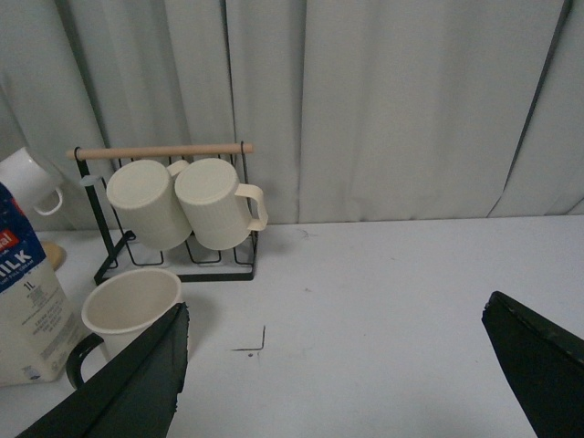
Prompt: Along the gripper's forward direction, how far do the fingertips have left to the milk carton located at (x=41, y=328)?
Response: It's 17.9 cm.

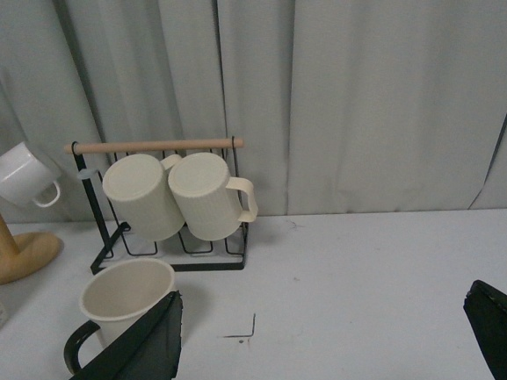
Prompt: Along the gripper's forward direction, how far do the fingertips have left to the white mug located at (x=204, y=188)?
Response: It's 29.9 cm.

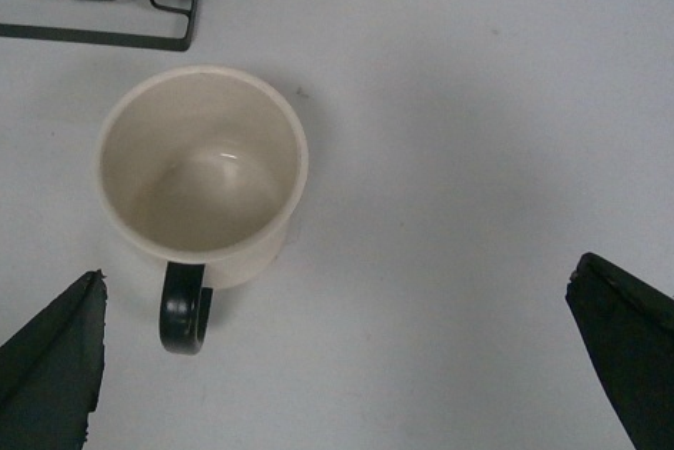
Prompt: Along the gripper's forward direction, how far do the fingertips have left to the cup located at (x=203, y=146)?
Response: It's 22.1 cm.

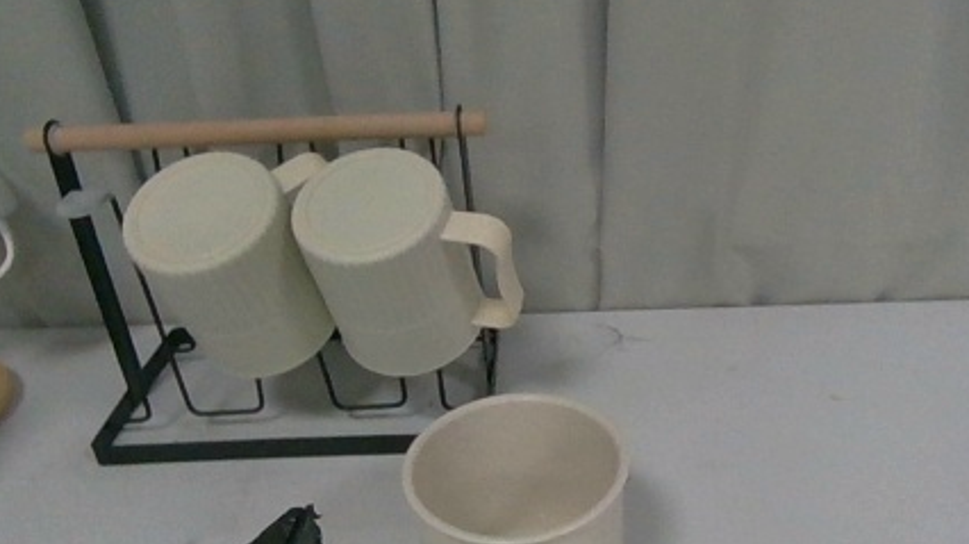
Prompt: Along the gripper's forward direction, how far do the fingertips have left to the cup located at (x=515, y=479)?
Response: It's 26.4 cm.

